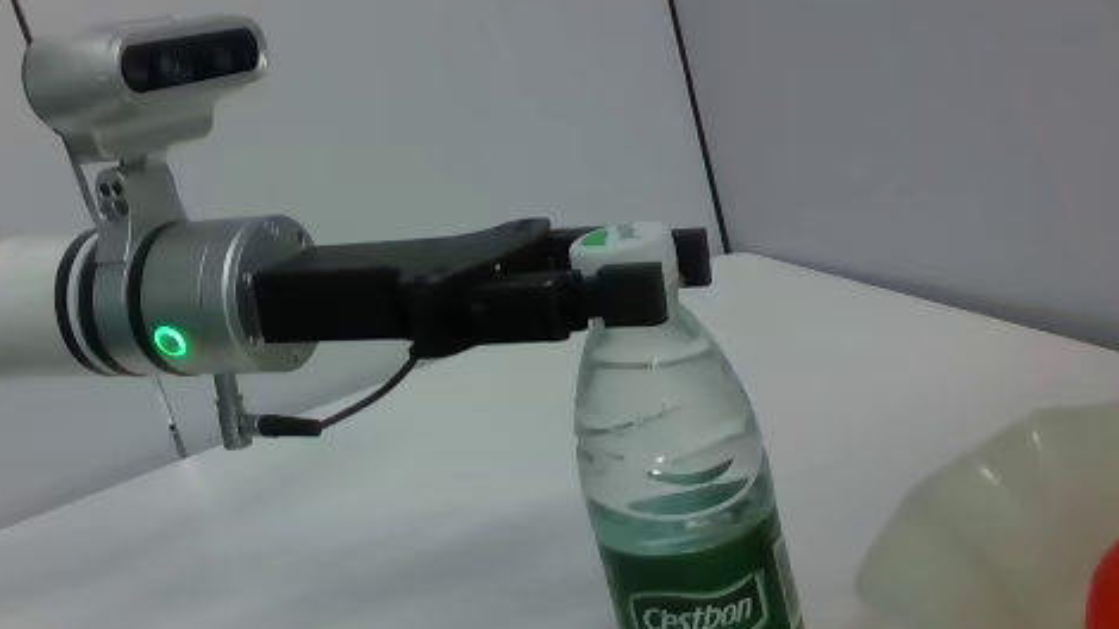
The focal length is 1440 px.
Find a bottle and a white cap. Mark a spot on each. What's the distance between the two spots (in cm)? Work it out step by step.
Bottle: pixel (677, 480), depth ≈ 43.7 cm
White cap: pixel (639, 241), depth ≈ 42.9 cm
Offset across the image ≈ 7.3 cm
Depth offset = 43.7 − 42.9 = 0.8 cm
Distance = √(offset across the image² + depth offset²) = √(7.3² + 0.8²) = 7.3 cm
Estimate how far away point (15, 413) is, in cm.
87.6
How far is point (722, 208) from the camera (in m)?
1.003
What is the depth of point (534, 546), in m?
0.664
